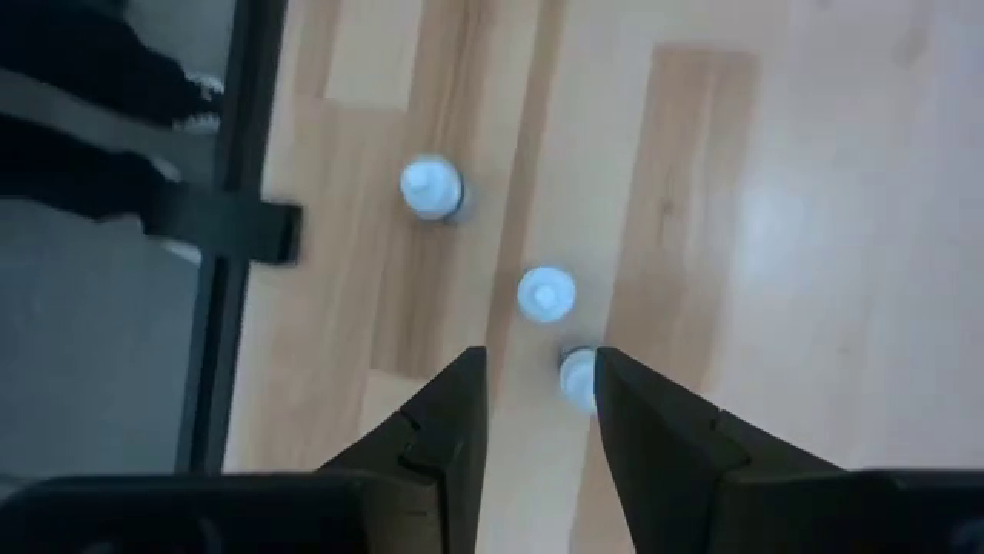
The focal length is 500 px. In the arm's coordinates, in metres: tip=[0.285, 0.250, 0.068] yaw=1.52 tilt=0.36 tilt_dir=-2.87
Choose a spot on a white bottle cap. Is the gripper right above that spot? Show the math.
White bottle cap: at (578, 362)
Where the gripper would land: (546, 326)
Gap right in the image ~ 0.010 m
Gap up in the image ~ -0.007 m
Image right, in the arm's axes = (cos(yaw), sin(yaw)) = (cos(1.52), sin(1.52)) = (0.051, 0.999)
Image up, in the arm's axes = (-sin(yaw), cos(yaw)) = (-0.999, 0.051)
Move = gap right * image right + gap up * image up = 0.010 * (0.051, 0.999) + (-0.007) * (-0.999, 0.051) = (0.008, 0.010) m
New position = tip + move = (0.285, 0.250) + (0.008, 0.010) = (0.293, 0.260) m
Length of the move = sqrt(0.008**2 + 0.010**2) = 0.013 m
Lined up (within 0.02 m)? 0.013 < 0.02, so yes
